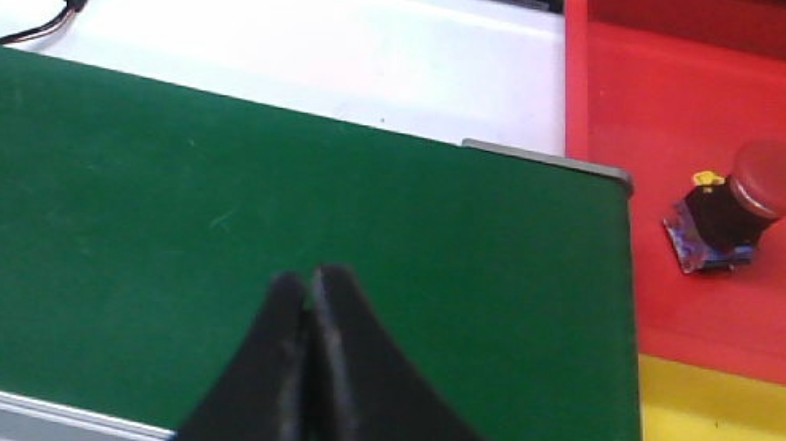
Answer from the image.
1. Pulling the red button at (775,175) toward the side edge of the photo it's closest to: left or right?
Right.
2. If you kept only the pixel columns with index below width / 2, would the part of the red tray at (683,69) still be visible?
No.
